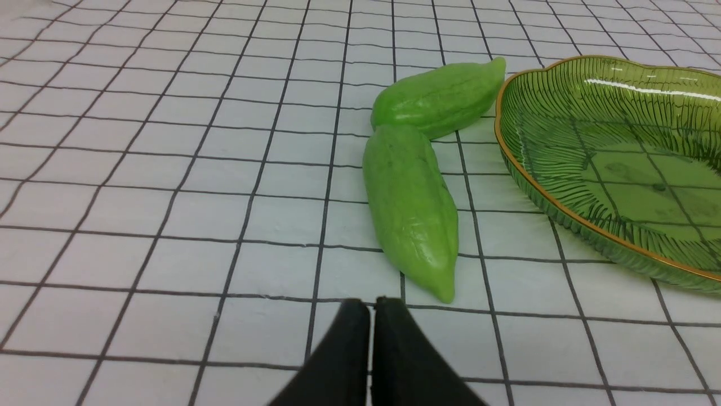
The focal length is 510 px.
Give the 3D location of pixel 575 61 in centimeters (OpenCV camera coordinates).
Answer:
(17.3, -12.0, 41.5)

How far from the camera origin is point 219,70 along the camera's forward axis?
438mm

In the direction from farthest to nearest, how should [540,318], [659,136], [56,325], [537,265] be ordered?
[659,136] → [537,265] → [540,318] → [56,325]

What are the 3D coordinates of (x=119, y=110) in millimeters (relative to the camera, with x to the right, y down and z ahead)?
(-181, -73, 381)

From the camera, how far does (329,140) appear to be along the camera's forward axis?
0.376 metres

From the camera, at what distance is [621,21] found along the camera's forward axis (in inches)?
23.58

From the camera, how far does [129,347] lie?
241 mm

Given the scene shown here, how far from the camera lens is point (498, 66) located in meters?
0.413

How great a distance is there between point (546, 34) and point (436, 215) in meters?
0.377

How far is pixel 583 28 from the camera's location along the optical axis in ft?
1.883

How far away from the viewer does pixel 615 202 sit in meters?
0.346

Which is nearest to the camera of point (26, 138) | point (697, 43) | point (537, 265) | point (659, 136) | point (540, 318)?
point (540, 318)

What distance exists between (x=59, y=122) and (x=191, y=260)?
0.569 ft

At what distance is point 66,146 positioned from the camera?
346 millimetres

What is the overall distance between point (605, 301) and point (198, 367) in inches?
8.60

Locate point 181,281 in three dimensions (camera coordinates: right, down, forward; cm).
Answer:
(-9.6, 3.8, 27.1)

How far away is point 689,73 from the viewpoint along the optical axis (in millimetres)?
411

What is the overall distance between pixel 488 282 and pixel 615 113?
0.738 feet

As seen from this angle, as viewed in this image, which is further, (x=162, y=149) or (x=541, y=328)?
(x=162, y=149)

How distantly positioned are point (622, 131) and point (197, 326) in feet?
1.154

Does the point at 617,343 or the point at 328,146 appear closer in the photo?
the point at 617,343

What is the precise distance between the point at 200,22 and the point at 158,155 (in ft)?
0.704
